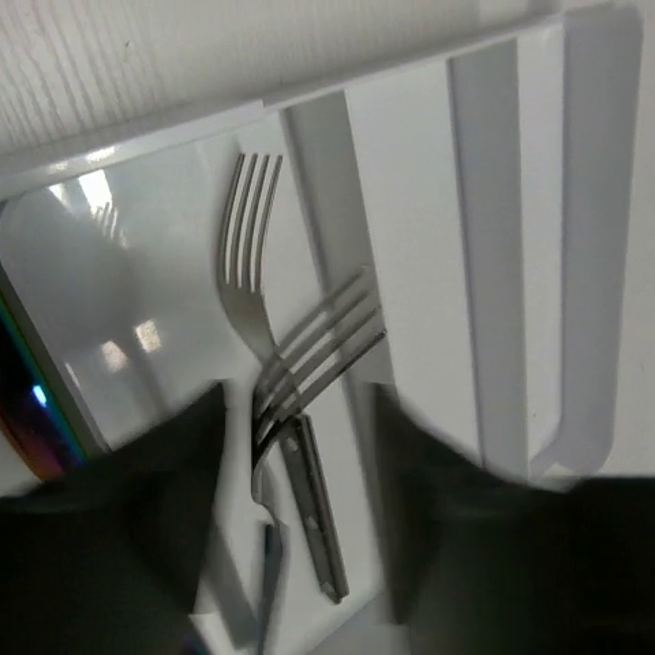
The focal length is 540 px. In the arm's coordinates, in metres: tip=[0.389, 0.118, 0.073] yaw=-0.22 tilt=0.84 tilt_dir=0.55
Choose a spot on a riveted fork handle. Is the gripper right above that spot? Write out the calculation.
Riveted fork handle: at (313, 506)
Where the gripper would land: (209, 340)
Gap right in the image ≈ 0.043 m
Gap up in the image ≈ -0.089 m
Image right, in the arm's axes = (cos(yaw), sin(yaw)) = (cos(-0.22), sin(-0.22)) = (0.976, -0.218)
Image up, in the arm's axes = (-sin(yaw), cos(yaw)) = (0.218, 0.976)
Move = gap right · image right + gap up · image up = 0.043 · (0.976, -0.218) + (-0.089) · (0.218, 0.976) = (0.023, -0.096) m
Goal = tip + move = (0.389, 0.118) + (0.023, -0.096) = (0.412, 0.022) m
Length of the move = √(0.023² + (-0.096)²) = 0.099 m
Lined up (within 0.02 m)? 0.099 ≥ 0.02, so no
